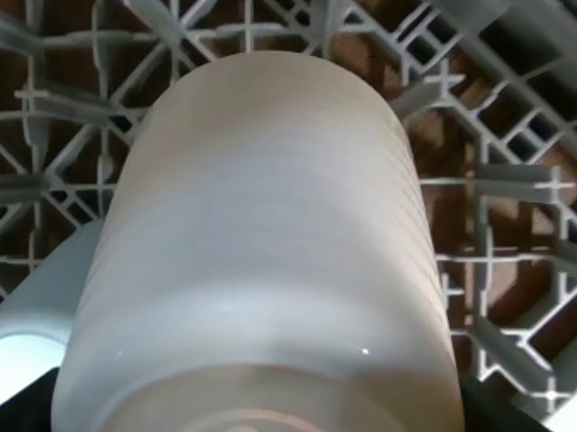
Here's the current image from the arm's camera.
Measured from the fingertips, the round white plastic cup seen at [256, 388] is 2.9 cm away.
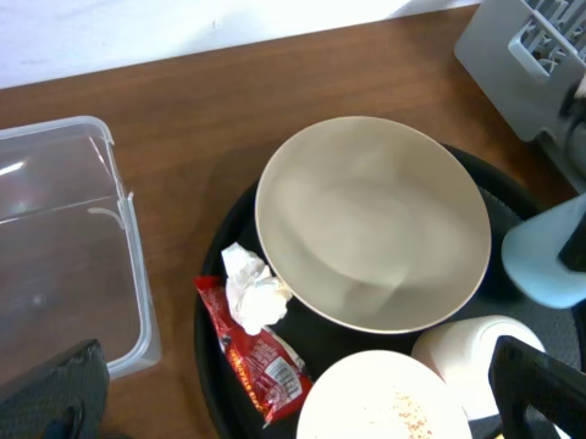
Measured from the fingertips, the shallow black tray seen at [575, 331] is 37.3 cm away.
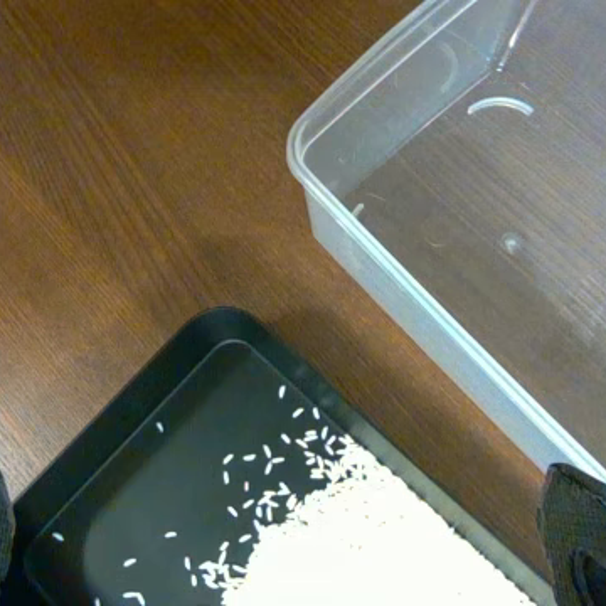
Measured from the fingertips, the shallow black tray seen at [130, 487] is 21.8 cm away.
